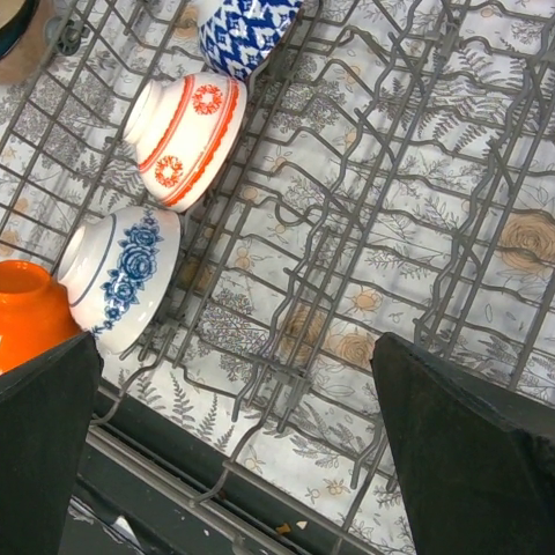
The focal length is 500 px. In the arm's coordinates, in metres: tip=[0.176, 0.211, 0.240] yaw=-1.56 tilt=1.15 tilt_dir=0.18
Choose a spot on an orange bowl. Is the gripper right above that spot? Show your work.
Orange bowl: at (2, 318)
Going straight down, the gripper lands at: (350, 381)
Gap right in the image: about -0.222 m
Gap up in the image: about 0.043 m
Image right, in the arm's axes = (cos(yaw), sin(yaw)) = (cos(-1.56), sin(-1.56)) = (0.011, -1.000)
Image up, in the arm's axes = (-sin(yaw), cos(yaw)) = (1.000, 0.011)
Move = gap right * image right + gap up * image up = -0.222 * (0.011, -1.000) + 0.043 * (1.000, 0.011) = (0.041, 0.222) m
Goal = tip + move = (0.176, 0.211) + (0.041, 0.222) = (0.217, 0.433) m
Length of the move = sqrt(0.041^2 + 0.222^2) = 0.226 m
Lined up (within 0.02 m)? 0.226 >= 0.02, so no
